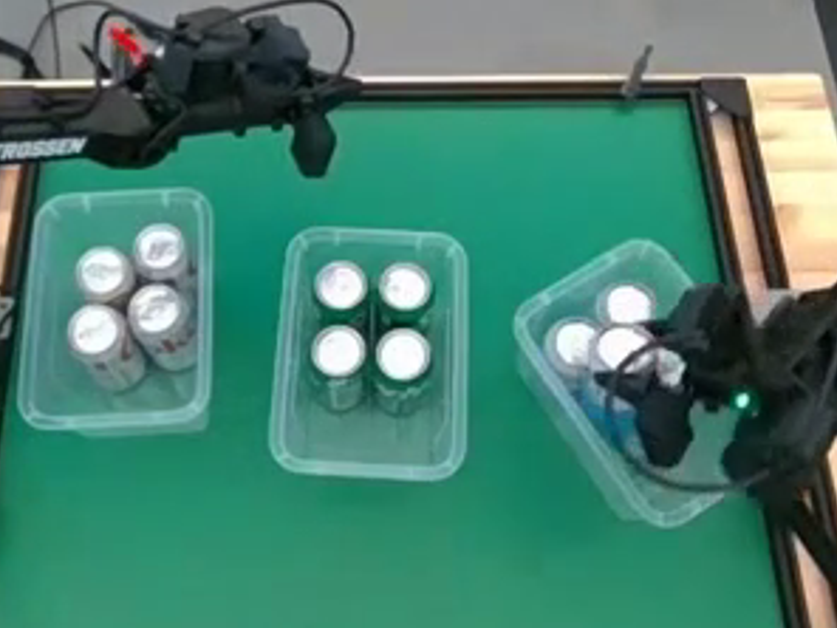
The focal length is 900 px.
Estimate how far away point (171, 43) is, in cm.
80.2
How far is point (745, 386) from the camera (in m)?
0.724
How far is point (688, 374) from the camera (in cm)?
76.6
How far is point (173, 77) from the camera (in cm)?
82.7
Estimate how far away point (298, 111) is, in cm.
92.1
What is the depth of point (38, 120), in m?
0.771
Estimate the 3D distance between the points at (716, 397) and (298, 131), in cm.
45.3
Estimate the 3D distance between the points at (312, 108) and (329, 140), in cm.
5.8
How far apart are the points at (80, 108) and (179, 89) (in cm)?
9.2
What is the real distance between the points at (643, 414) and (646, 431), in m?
0.014
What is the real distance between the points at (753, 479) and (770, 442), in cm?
4.0
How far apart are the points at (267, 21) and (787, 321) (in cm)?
59.8
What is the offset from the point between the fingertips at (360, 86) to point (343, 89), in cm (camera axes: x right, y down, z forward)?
-1.8, 0.7, -2.4
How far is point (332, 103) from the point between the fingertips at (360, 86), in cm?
4.1
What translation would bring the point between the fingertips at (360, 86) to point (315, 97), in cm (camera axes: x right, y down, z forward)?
-4.6, 2.0, -5.8
